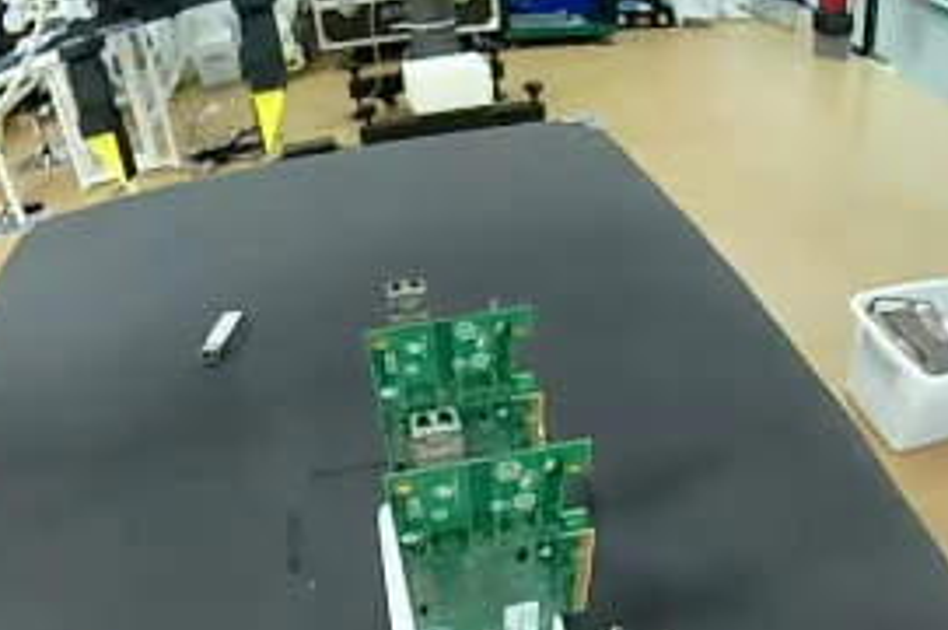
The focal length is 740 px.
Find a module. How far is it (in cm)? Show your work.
Position in the image: (498, 530)
Edges: (406, 571), (592, 537)
Apparent span = √((592 - 406)² + (571 - 537)²) = 189 px
Actual span ≈ 6.5 cm
Distance = focal length × actual span / apparent span = 740 × 6.5 / 189 = 25.4 cm
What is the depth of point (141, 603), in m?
0.379
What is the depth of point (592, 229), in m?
0.601
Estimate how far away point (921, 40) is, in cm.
294.6
